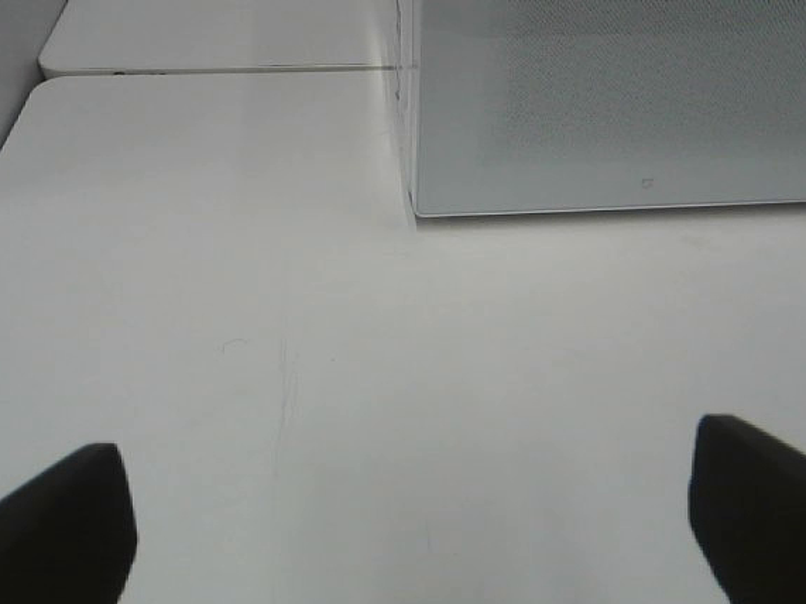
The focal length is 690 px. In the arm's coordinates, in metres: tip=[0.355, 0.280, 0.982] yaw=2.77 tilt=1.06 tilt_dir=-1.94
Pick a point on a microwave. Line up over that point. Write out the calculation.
Microwave: at (537, 105)
Where the gripper would land: below the picture
Error right in the picture ~ 0.087 m
Error up in the picture ~ 0.356 m
Picture right, in the arm's axes = (cos(yaw), sin(yaw)) = (cos(2.77), sin(2.77)) = (-0.932, 0.363)
Picture up, in the arm's axes = (-sin(yaw), cos(yaw)) = (-0.363, -0.932)
Move = error right * picture right + error up * picture up = 0.087 * (-0.932, 0.363) + 0.356 * (-0.363, -0.932) = (-0.210, -0.300) m
Target = tip + move = (0.355, 0.280) + (-0.210, -0.300) = (0.145, -0.020) m
Length of the move = sqrt((-0.210)**2 + (-0.300)**2) = 0.366 m
Lined up before moving (within 0.02 m)? 0.366 >= 0.02, so no
